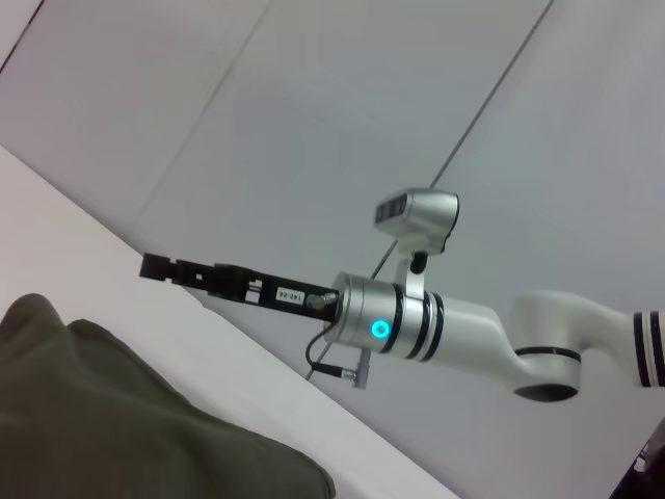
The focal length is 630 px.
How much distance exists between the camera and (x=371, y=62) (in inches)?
36.93

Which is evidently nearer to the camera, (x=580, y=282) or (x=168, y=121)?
(x=580, y=282)

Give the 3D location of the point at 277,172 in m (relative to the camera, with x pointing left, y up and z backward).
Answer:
(0.073, 0.125, -0.971)

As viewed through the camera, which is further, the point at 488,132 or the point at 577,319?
the point at 488,132

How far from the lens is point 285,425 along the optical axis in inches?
26.67

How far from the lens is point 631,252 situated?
2.635ft

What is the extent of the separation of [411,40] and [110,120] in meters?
0.521

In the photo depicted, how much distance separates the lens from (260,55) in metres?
0.998

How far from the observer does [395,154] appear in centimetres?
91.4

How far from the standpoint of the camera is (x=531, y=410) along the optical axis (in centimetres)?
82.2

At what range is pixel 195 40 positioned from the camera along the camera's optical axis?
1037 millimetres

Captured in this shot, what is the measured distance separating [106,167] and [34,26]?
301 millimetres

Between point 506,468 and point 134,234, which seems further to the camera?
point 134,234

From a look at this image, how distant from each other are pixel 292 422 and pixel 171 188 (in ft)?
1.604

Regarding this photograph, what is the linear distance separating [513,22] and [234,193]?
474mm

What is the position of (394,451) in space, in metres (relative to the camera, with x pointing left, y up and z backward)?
(-0.092, -0.264, -0.848)

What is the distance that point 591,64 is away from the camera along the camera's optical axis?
2.754 ft
